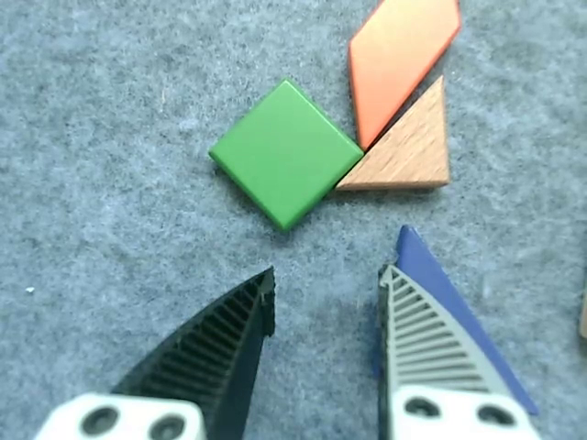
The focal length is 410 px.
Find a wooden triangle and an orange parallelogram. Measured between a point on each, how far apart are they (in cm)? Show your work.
Wooden triangle: pixel (408, 152), depth ~ 12.7 cm
Orange parallelogram: pixel (399, 60), depth ~ 12.9 cm
Gap in the image plane ~ 2.9 cm
Depth gap = 12.9 - 12.7 = 0.2 cm
Total distance = sqrt(gap in the image plane**2 + depth gap**2) = sqrt(2.9**2 + 0.2**2) = 2.9 cm
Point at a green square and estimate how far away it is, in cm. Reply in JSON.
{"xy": [284, 152], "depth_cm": 12.8}
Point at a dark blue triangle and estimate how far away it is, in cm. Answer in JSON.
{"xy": [440, 284], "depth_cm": 12.3}
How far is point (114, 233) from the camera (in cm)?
13.7
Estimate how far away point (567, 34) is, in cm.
13.7
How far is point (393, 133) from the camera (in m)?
0.128
